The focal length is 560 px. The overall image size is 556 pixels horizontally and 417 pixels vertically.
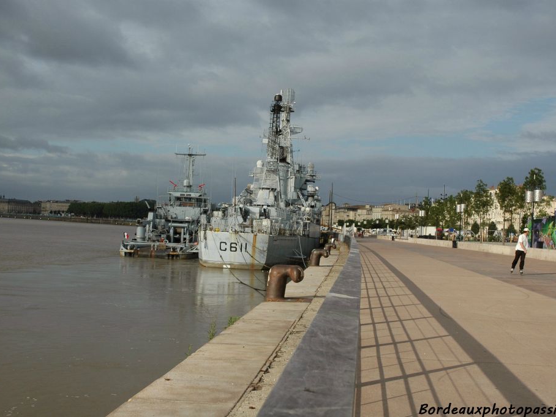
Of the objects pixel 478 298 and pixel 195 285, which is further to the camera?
pixel 195 285

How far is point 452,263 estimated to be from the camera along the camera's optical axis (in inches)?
959

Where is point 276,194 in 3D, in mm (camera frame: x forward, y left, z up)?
(43475, 121, 1085)

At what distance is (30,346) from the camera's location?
12325 millimetres

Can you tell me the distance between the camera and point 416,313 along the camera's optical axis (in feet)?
30.4

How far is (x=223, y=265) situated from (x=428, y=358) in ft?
100

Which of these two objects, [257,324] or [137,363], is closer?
[257,324]

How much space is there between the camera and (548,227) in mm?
36188

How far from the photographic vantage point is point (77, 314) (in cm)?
1710

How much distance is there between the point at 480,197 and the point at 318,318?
206 feet

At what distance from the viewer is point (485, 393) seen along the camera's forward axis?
4781 mm

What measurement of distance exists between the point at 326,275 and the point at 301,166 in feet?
136

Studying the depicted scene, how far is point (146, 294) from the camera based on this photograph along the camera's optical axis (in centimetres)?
2318

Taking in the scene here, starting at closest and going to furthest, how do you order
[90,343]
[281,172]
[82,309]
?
[90,343], [82,309], [281,172]

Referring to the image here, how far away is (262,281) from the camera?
98.9 ft

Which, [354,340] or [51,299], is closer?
[354,340]

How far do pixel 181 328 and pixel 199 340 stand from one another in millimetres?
1995

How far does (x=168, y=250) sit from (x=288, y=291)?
1463 inches

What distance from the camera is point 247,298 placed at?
22261mm

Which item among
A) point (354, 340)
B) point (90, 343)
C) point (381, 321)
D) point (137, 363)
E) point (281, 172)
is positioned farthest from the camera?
point (281, 172)

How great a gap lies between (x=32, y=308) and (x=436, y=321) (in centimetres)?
1420

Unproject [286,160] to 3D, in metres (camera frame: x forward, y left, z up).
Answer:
(51.77, -0.76, 4.39)

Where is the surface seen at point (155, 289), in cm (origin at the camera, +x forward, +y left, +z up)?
(2502, 545, -363)
